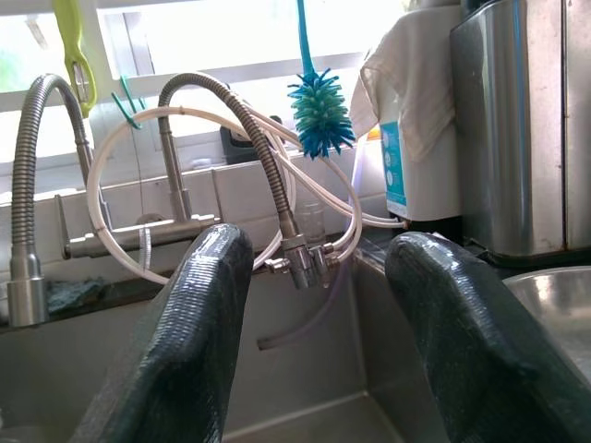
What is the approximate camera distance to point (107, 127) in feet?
1.438

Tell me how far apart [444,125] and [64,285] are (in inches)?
19.03

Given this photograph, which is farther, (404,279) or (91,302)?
(91,302)

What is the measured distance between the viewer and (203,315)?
0.062 meters

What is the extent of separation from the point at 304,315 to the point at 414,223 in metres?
0.186

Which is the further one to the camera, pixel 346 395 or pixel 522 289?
pixel 346 395

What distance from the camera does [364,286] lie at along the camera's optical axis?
457 mm

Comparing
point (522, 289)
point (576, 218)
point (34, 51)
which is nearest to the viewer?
point (522, 289)

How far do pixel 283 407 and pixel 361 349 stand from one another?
0.445 feet

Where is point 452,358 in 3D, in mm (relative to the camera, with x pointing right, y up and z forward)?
(29, -26, 69)

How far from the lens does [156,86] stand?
18.51 inches

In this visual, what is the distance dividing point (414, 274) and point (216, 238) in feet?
0.158

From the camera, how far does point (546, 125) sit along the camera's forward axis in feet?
1.020

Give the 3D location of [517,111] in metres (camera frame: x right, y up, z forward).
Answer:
(0.186, 0.092, 0.314)

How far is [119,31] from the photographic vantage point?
1.708 ft

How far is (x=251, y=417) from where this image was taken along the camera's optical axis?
0.505 m

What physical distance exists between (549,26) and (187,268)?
35.6 centimetres

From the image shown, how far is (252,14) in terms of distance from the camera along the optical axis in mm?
554

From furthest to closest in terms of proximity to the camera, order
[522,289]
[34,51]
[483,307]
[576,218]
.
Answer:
[34,51], [576,218], [522,289], [483,307]

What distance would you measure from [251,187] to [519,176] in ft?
1.053

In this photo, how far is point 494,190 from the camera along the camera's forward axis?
34.2cm

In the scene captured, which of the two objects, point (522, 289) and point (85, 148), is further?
point (85, 148)

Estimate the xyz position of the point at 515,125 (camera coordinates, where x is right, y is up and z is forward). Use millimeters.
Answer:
(186, 81, 317)
